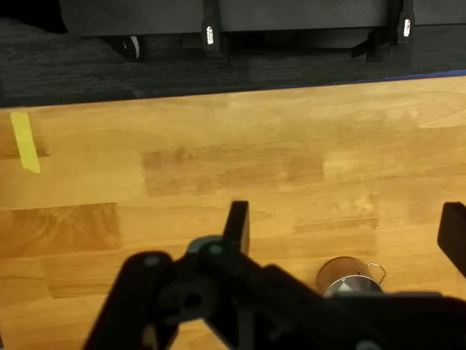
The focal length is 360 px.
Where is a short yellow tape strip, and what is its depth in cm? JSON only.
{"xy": [24, 142], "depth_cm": 52.1}
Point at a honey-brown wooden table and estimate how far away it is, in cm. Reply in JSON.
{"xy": [256, 131], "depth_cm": 52.2}
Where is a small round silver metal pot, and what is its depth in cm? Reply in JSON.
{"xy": [344, 272], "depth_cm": 53.3}
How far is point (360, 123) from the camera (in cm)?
52.1
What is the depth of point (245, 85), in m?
1.286
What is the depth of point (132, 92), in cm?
127.8
